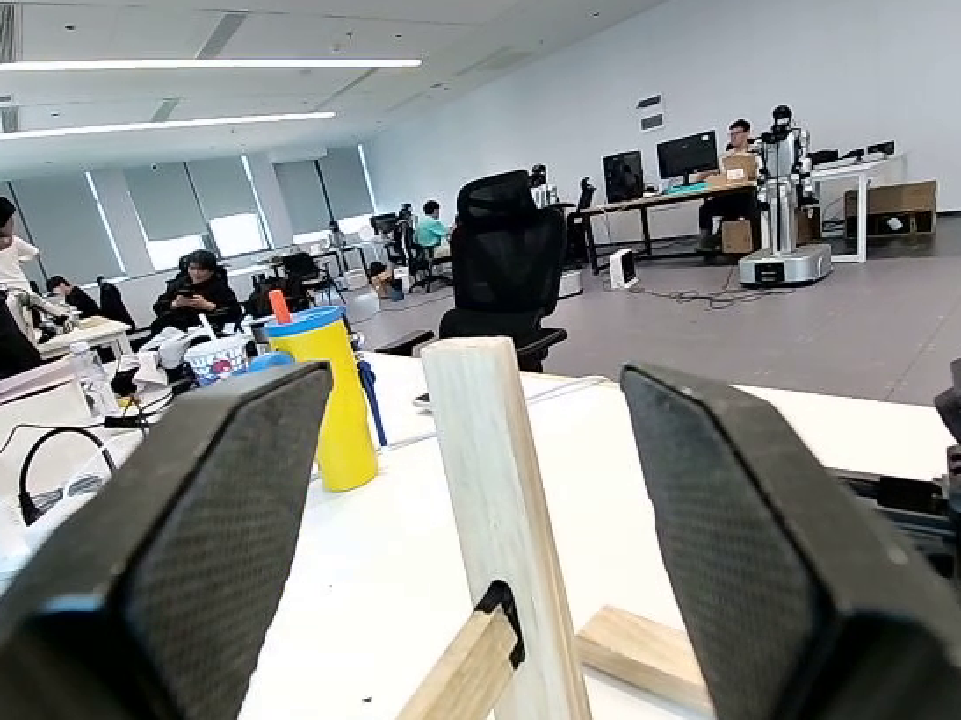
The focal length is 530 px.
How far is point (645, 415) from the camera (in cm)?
8.9
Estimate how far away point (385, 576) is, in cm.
45.1
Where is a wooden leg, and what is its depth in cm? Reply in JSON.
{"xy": [480, 411], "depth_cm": 19.8}
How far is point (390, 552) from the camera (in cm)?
48.2
